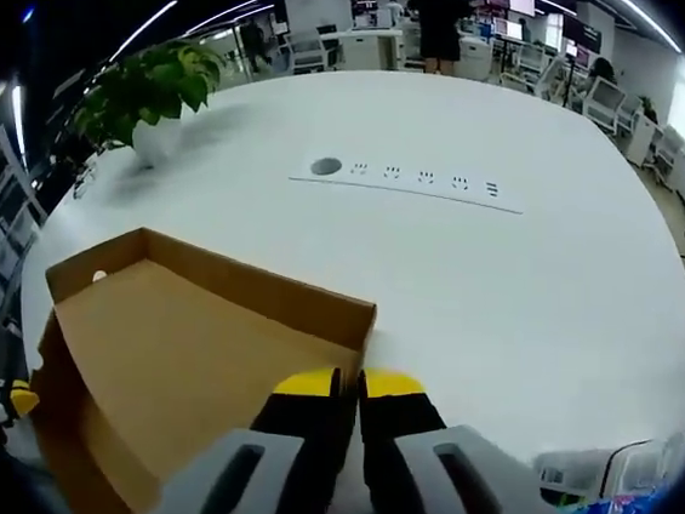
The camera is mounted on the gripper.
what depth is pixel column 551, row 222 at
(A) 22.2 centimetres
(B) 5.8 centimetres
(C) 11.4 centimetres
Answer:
(A) 22.2 centimetres
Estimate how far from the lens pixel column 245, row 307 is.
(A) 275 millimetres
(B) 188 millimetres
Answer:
(B) 188 millimetres
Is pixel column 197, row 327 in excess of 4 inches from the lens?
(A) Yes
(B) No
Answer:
(A) Yes
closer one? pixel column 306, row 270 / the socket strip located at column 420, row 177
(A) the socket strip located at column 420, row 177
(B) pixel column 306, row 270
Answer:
(B) pixel column 306, row 270
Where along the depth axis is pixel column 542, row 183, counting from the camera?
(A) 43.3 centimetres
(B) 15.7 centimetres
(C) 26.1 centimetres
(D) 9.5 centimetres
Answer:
(C) 26.1 centimetres
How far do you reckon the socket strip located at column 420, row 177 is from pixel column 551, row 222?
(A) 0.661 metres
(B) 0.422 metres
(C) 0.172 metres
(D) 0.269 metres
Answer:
(C) 0.172 metres
